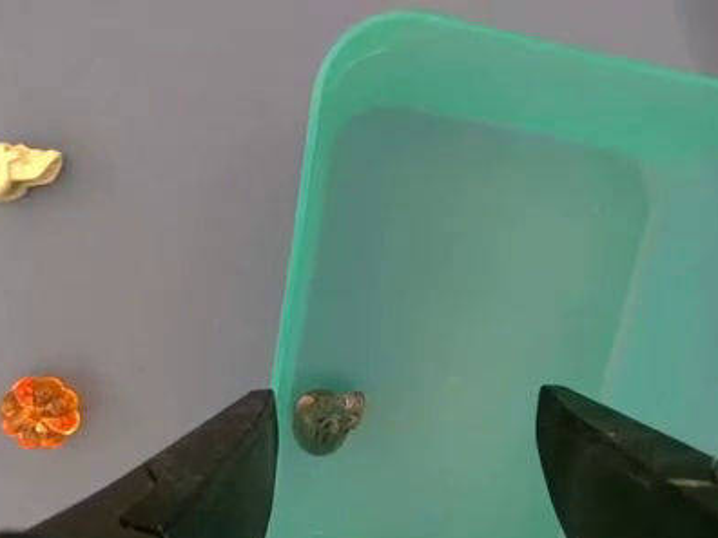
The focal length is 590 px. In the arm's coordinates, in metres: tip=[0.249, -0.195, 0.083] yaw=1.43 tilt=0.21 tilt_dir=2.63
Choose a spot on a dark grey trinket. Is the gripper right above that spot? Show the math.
Dark grey trinket: at (327, 421)
Where the gripper would land: (359, 338)
Error right in the image ~ -0.011 m
Error up in the image ~ -0.027 m
Image right, in the arm's axes = (cos(yaw), sin(yaw)) = (cos(1.43), sin(1.43)) = (0.140, 0.990)
Image up, in the arm's axes = (-sin(yaw), cos(yaw)) = (-0.990, 0.140)
Move = error right * image right + error up * image up = -0.011 * (0.140, 0.990) + (-0.027) * (-0.990, 0.140) = (0.025, -0.015) m
Target = tip + move = (0.249, -0.195) + (0.025, -0.015) = (0.274, -0.210) m
Distance to move = sqrt(0.025**2 + (-0.015)**2) = 0.029 m
Lined up (within 0.02 m)? 0.029 >= 0.02, so no
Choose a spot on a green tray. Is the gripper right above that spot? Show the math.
Green tray: at (533, 236)
Where the gripper would land: (359, 338)
Error right in the image ~ 0.058 m
Error up in the image ~ 0.034 m
Image right, in the arm's axes = (cos(yaw), sin(yaw)) = (cos(1.43), sin(1.43)) = (0.140, 0.990)
Image up, in the arm's axes = (-sin(yaw), cos(yaw)) = (-0.990, 0.140)
Move = error right * image right + error up * image up = 0.058 * (0.140, 0.990) + 0.034 * (-0.990, 0.140) = (-0.026, 0.062) m
Target = tip + move = (0.249, -0.195) + (-0.026, 0.062) = (0.223, -0.133) m
Distance to move = sqrt((-0.026)**2 + 0.062**2) = 0.067 m
Lined up (within 0.02 m)? 0.067 >= 0.02, so no
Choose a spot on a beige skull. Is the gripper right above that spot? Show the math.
Beige skull: at (15, 171)
Where the gripper would land: (359, 338)
Error right in the image ~ -0.099 m
Error up in the image ~ 0.052 m
Image right, in the arm's axes = (cos(yaw), sin(yaw)) = (cos(1.43), sin(1.43)) = (0.140, 0.990)
Image up, in the arm's axes = (-sin(yaw), cos(yaw)) = (-0.990, 0.140)
Move = error right * image right + error up * image up = -0.099 * (0.140, 0.990) + 0.052 * (-0.990, 0.140) = (-0.065, -0.091) m
Target = tip + move = (0.249, -0.195) + (-0.065, -0.091) = (0.184, -0.286) m
Distance to move = sqrt((-0.065)**2 + (-0.091)**2) = 0.112 m
Lined up (within 0.02 m)? 0.112 >= 0.02, so no
